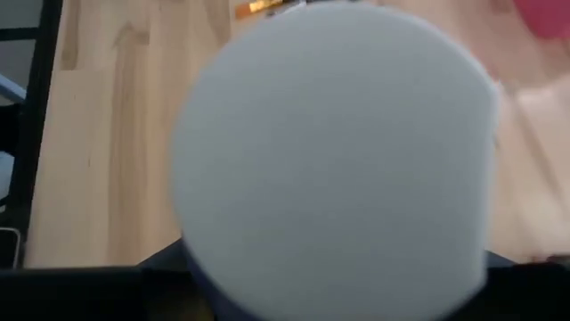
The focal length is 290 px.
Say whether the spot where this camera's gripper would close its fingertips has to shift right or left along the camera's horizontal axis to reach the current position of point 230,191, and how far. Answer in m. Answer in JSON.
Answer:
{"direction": "left", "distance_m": 0.020}

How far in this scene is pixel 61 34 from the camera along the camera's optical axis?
31.1 centimetres

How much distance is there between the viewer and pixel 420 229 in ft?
0.146

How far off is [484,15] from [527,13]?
0.049 metres

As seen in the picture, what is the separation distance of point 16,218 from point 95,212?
0.063 m

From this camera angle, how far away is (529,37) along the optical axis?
0.348 metres

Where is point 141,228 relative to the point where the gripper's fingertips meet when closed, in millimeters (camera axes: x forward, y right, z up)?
(139, -133, -43)

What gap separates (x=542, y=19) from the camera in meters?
0.335

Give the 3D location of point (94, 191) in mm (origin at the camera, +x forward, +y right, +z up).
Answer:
(257, -169, -30)

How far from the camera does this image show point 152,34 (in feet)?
1.046

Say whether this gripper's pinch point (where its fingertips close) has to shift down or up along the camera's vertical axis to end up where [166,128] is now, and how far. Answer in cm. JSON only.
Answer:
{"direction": "up", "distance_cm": 4.6}

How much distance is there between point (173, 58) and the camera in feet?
1.015

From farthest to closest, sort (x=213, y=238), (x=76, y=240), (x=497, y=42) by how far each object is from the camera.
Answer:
(x=497, y=42), (x=76, y=240), (x=213, y=238)

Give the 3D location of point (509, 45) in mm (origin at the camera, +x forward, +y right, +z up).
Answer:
(343, 271, 134)

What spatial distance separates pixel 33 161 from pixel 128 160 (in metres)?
0.084

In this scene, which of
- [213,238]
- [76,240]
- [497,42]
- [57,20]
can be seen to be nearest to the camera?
[213,238]

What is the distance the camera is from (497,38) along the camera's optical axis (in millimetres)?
345

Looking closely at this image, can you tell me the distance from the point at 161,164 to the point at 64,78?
0.144 meters

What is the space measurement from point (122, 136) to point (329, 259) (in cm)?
28.5

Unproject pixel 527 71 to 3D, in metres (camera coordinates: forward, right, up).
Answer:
(0.330, 0.281, 0.098)

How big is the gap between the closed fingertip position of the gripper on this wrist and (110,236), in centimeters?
21.4

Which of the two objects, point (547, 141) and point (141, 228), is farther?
point (547, 141)

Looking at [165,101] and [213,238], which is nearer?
[213,238]

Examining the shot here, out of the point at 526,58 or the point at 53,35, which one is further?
the point at 526,58

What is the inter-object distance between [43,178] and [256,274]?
0.983 ft

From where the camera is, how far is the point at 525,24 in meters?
0.355

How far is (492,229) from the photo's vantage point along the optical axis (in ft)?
0.871
